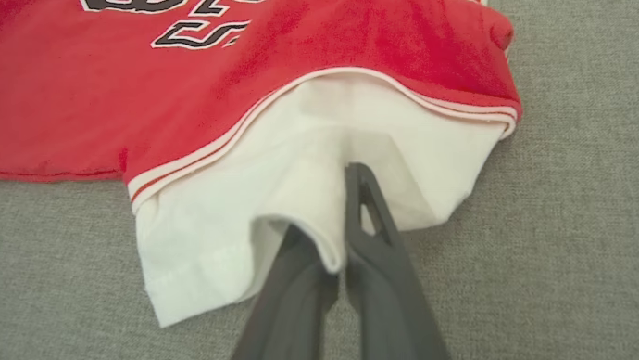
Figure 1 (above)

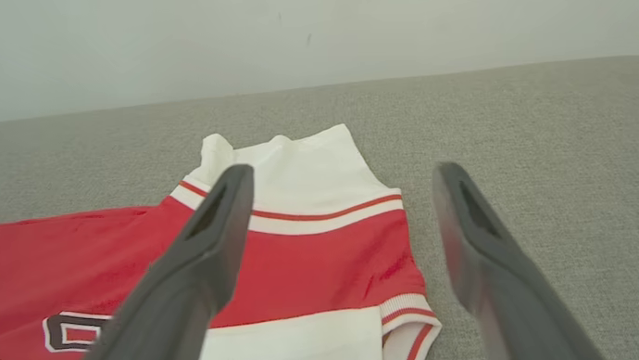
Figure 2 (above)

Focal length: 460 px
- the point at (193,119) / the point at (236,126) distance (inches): 2.1
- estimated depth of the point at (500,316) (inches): 2.9
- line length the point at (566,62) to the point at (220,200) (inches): 18.7
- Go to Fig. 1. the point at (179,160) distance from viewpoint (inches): 7.0
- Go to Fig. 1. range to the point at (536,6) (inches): 7.8
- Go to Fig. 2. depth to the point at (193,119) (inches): 17.4
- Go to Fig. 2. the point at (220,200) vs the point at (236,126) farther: point at (236,126)
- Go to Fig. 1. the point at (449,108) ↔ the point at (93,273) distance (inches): 6.1
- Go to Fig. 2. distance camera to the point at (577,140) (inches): 12.8
